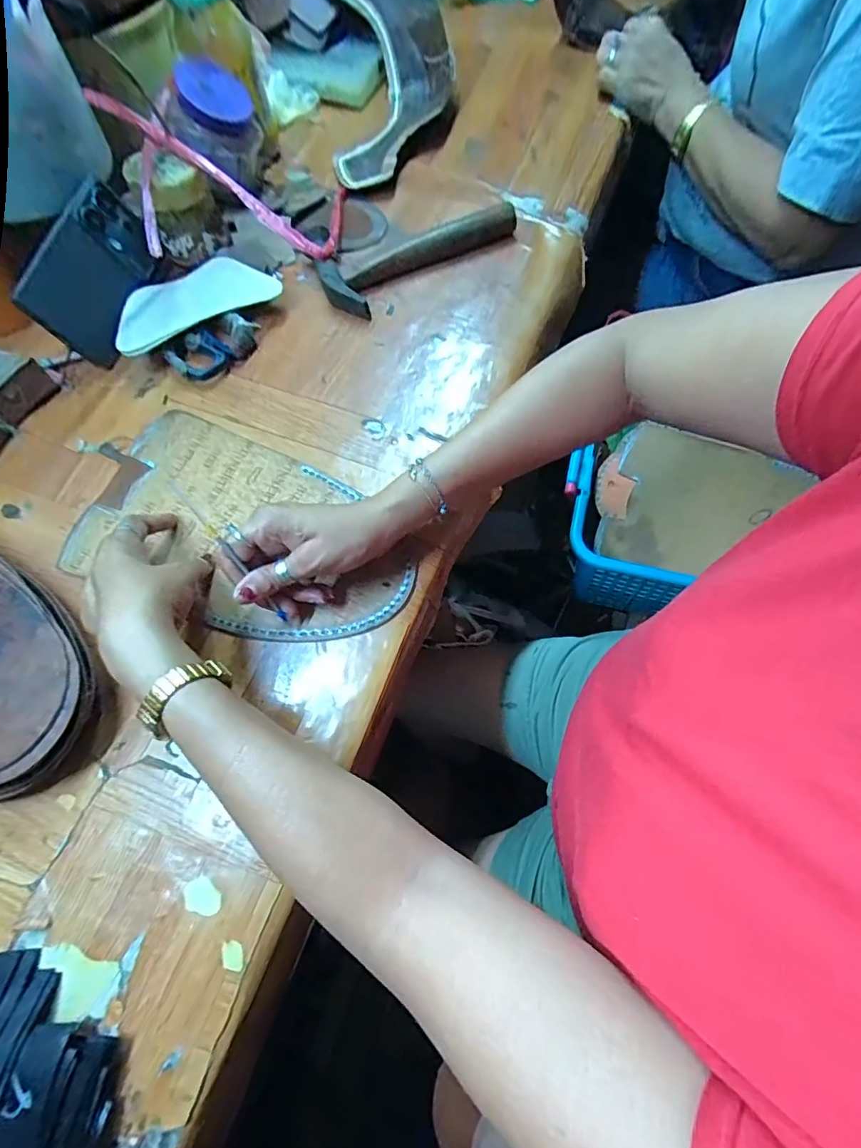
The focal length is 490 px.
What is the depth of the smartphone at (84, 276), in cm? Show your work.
Edges: (136, 215), (57, 339)
Actual size across the view ≈ 14.1 cm
Size in pixels = √((136 − 57)² + (339 − 215)²) = 147 px
Depth = focal length × actual size / size in pixels = 490 × 14.1 / 147 = 47.0 cm
